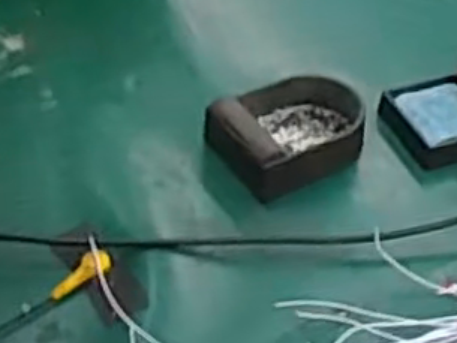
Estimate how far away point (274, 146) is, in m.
0.66
